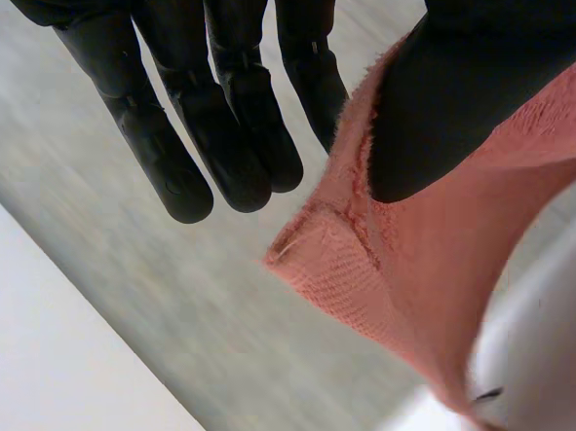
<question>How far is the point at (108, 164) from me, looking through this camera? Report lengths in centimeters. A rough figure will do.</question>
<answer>about 55 cm</answer>
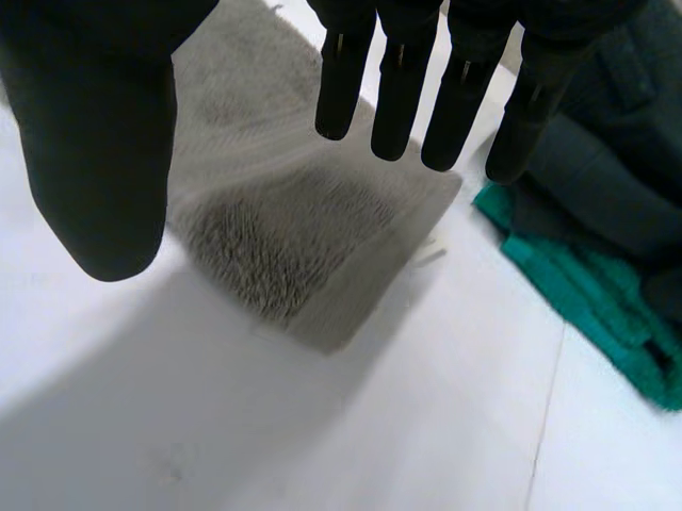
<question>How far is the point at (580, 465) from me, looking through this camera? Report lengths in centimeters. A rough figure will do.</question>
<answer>about 20 cm</answer>
